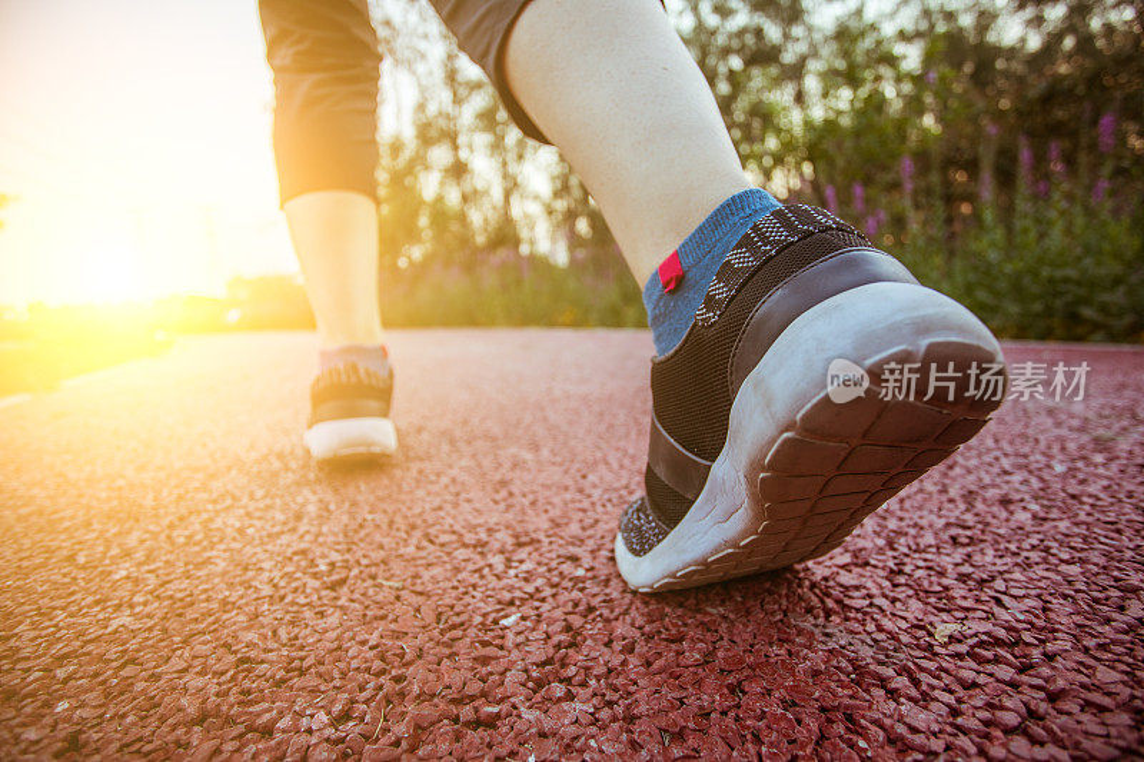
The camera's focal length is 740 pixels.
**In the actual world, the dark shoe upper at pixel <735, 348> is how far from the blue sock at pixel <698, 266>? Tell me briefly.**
That's roughly 5 cm.

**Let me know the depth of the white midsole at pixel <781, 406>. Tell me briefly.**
I'd say 31 cm.

